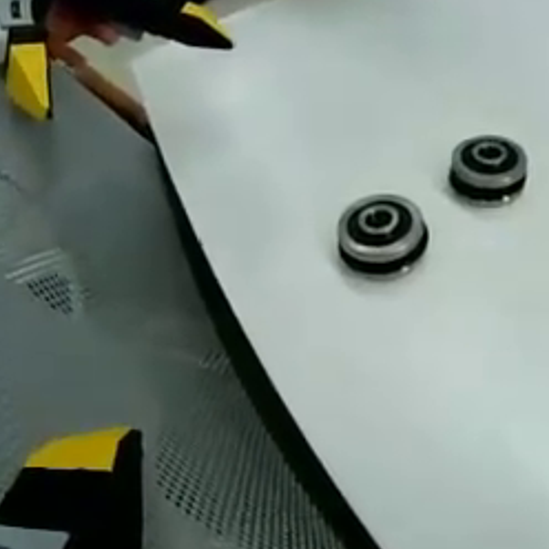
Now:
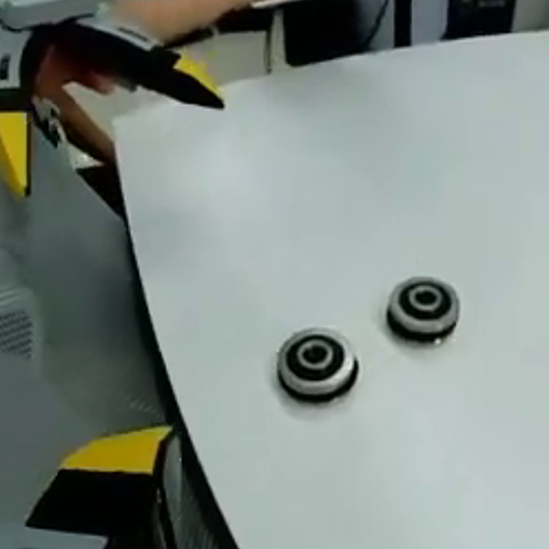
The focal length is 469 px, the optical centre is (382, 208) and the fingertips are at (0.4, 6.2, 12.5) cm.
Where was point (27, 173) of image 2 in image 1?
[49, 98]
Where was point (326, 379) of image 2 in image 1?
[393, 244]
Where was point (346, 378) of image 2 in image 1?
[415, 242]
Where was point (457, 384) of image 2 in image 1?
[530, 249]
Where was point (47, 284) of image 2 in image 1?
[71, 210]
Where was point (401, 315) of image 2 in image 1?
[466, 172]
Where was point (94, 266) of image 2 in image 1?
[122, 189]
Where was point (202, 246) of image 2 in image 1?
[236, 149]
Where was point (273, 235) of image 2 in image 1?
[312, 123]
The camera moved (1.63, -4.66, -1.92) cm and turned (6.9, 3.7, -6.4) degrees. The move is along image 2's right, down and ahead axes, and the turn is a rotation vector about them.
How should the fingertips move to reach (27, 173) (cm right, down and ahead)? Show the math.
Same point in image 1: (49, 98)
Lens distortion: too large to triangulate
Estimated depth ≈ 18.1 cm
Right of the camera ≈ -17.4 cm
Down from the camera ≈ -1.7 cm
Offset = (right, down, depth) − fingertips = (-17.4, -1.7, 18.1) − (0.4, 6.2, 12.5) = (-17.8, -7.9, 5.6) cm
Between the fingers? no
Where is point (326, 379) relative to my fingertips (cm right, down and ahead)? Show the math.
Same point in image 1: (393, 244)
Lens distortion: too large to triangulate
Estimated depth ≈ 22.8 cm
Right of the camera ≈ -2.9 cm
Down from the camera ≈ 8.8 cm
Offset = (right, down, depth) − fingertips = (-2.9, 8.8, 22.8) − (0.4, 6.2, 12.5) = (-3.3, 2.6, 10.3) cm
Between the fingers? no
